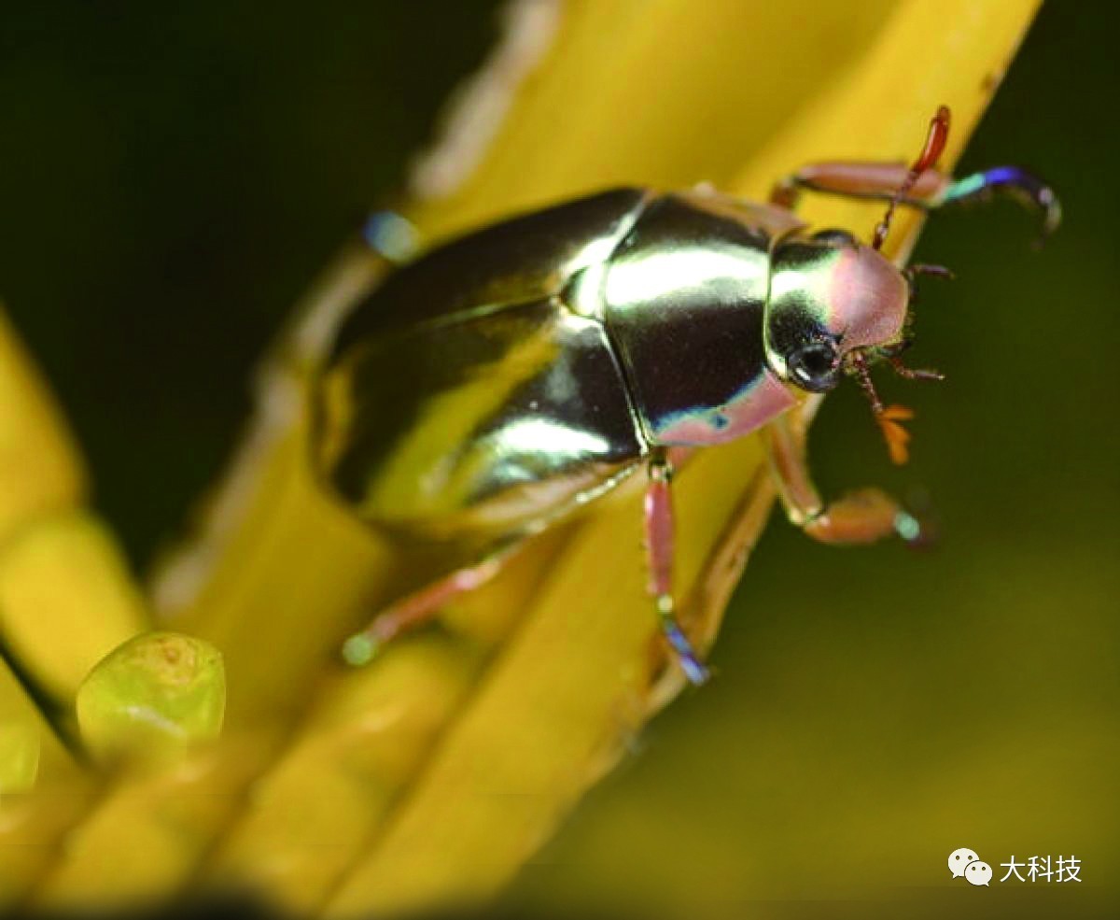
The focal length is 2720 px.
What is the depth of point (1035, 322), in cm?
11.6
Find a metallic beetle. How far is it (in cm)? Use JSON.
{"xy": [616, 366], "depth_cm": 11.6}
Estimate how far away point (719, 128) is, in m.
0.118
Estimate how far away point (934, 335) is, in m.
0.112
